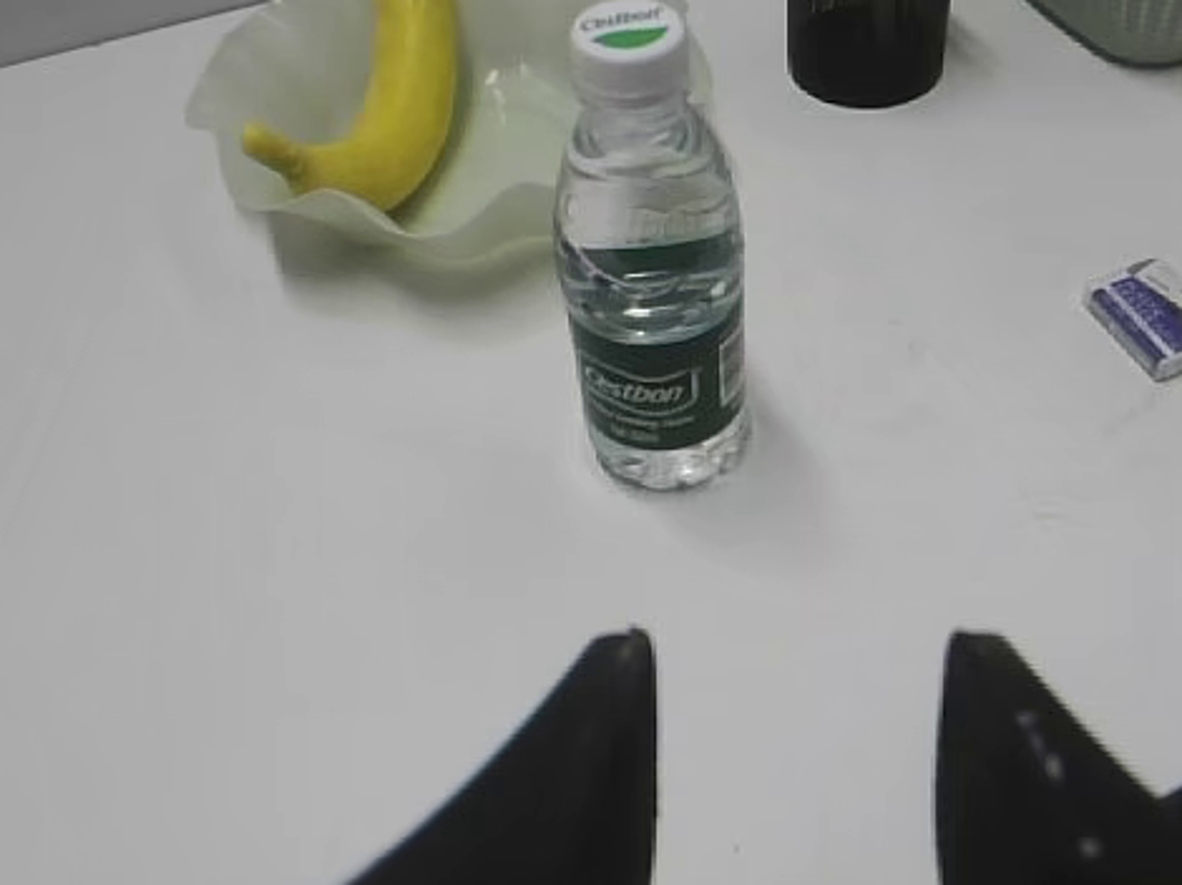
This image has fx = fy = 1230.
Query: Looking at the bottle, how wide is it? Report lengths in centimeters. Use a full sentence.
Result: The bottle is roughly 5.5 cm across.
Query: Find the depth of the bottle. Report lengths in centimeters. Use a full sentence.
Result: The camera sees the bottle at a depth of 35.1 cm.
